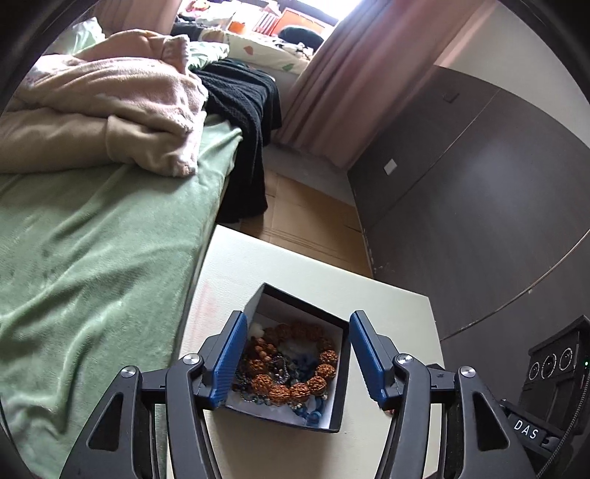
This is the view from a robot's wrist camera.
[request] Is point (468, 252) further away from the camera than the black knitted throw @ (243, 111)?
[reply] yes
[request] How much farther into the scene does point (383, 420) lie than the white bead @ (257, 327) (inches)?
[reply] 1.2
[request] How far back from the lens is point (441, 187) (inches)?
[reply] 33.0
